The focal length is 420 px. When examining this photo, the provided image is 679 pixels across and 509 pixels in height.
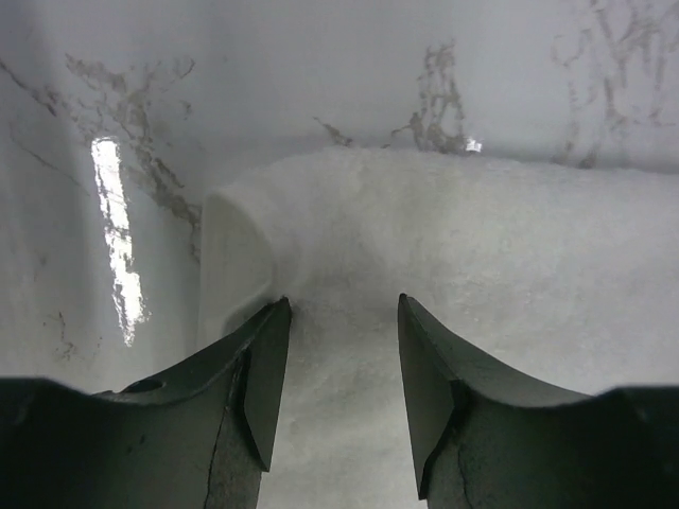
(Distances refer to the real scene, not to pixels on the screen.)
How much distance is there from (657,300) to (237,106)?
0.710 ft

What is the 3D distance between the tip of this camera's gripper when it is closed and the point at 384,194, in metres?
0.044

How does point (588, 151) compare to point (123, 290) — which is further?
point (588, 151)

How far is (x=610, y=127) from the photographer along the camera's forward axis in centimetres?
18.4

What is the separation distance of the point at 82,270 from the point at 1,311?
0.027 metres

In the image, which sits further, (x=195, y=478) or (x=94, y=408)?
(x=195, y=478)

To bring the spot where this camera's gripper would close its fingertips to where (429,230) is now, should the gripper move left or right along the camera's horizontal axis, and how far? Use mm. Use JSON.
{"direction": "right", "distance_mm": 33}

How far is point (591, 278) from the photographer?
190mm

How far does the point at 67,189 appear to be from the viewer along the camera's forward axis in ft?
0.407

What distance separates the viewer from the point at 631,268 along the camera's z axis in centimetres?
19.6

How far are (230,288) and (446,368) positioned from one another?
8.7 centimetres

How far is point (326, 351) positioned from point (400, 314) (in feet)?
0.112

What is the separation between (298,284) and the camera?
14.9 centimetres

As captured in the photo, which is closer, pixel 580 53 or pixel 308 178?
pixel 308 178

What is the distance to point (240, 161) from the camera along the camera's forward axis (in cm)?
13.8

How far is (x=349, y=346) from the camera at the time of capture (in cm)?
16.2

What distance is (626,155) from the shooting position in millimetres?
193

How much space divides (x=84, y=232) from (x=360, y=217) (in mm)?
90

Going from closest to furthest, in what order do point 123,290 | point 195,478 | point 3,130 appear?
point 195,478 → point 3,130 → point 123,290

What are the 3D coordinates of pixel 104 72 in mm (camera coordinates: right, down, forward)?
(-69, -52, 117)

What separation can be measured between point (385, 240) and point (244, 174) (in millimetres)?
55

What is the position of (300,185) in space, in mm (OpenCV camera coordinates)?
(-15, -24, 141)

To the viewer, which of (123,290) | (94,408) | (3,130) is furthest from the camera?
(123,290)

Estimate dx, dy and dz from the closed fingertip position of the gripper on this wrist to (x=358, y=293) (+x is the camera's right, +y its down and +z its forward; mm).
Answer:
(6, -5, 7)

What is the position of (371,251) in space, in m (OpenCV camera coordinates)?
(0.010, -0.002, 0.152)

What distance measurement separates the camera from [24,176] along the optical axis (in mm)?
120

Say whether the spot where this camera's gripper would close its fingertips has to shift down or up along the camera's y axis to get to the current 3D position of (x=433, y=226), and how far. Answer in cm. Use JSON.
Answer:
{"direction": "up", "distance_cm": 3.0}
